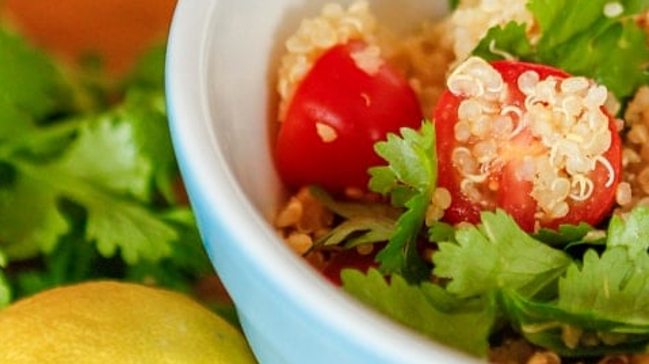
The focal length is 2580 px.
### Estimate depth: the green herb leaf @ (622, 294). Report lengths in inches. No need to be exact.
15

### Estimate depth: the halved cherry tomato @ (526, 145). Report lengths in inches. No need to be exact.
16

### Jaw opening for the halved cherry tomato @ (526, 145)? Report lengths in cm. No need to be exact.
3

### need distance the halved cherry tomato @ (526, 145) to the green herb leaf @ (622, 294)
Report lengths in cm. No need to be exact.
3

